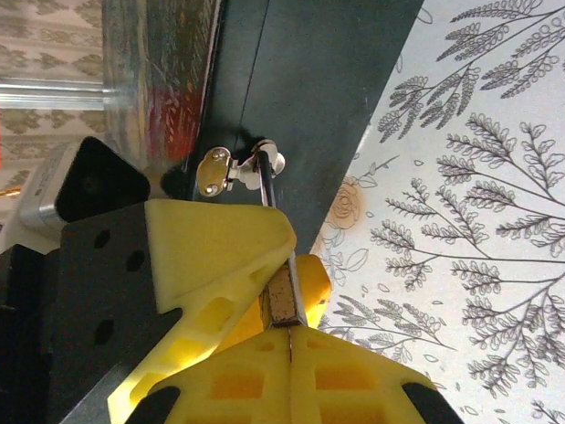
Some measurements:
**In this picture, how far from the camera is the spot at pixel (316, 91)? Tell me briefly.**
It's roughly 14 cm from the lens.

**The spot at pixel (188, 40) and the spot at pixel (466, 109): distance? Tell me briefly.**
It comes to 10 cm.

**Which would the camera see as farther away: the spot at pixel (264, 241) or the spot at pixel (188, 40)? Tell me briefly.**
The spot at pixel (188, 40).

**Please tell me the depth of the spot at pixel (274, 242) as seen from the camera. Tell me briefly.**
It's 9 cm away.

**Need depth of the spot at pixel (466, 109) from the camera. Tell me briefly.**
Its depth is about 13 cm.

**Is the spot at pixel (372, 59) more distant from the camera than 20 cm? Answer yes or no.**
no

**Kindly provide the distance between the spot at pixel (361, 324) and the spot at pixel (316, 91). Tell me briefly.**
Somewhere around 13 cm.

